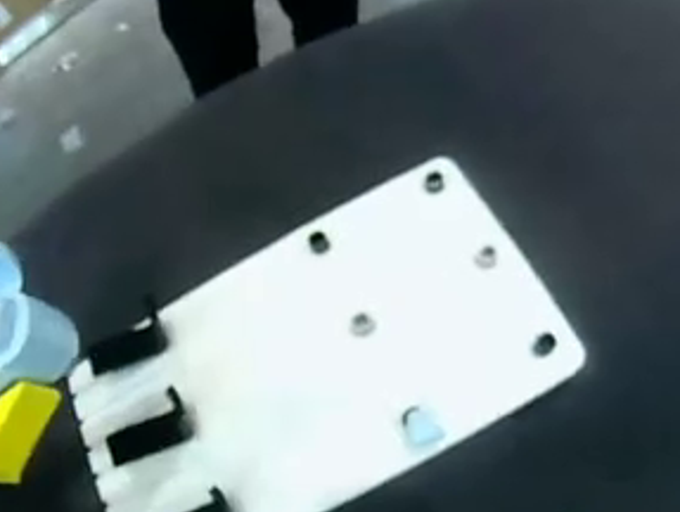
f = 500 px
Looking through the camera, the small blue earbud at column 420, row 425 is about 21.9cm away.
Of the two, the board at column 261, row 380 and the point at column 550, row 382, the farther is the board at column 261, row 380.
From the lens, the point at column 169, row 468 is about 26.6cm away.
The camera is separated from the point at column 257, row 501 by 24.7cm.
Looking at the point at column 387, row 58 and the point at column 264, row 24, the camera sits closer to the point at column 387, row 58.
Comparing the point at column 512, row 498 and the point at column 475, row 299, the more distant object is the point at column 475, row 299.
